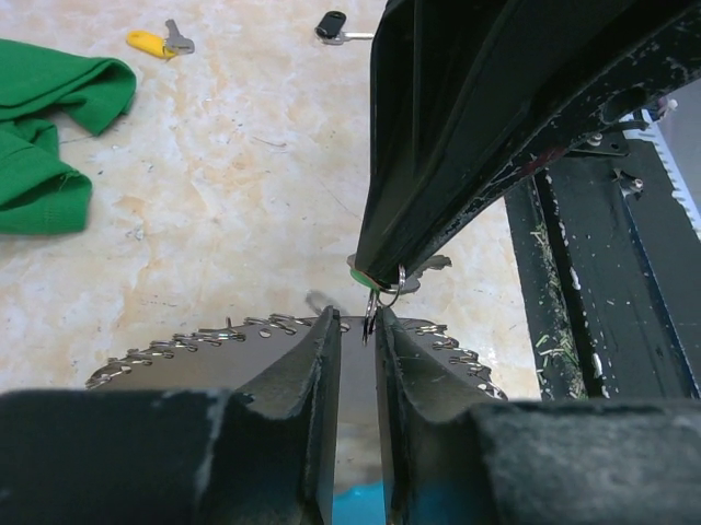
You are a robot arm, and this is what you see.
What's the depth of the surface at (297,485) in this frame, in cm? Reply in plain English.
The range from the camera to the surface at (297,485) is 6.0 centimeters.
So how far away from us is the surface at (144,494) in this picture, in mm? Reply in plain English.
The surface at (144,494) sits 30 millimeters from the camera.
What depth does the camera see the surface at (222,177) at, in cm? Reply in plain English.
Looking through the camera, the surface at (222,177) is about 31.7 centimeters away.
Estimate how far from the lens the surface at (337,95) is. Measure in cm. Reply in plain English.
In this image, the depth of the surface at (337,95) is roughly 37.9 centimeters.
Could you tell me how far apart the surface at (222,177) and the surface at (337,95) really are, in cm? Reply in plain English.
In the real scene, the surface at (222,177) and the surface at (337,95) are separated by 13.4 centimeters, point to point.
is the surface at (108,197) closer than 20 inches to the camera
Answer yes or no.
Yes.
